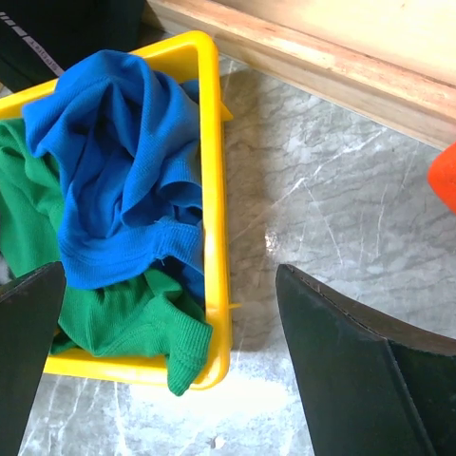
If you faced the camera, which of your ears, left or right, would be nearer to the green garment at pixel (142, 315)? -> right
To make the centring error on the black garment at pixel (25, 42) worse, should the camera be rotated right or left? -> right
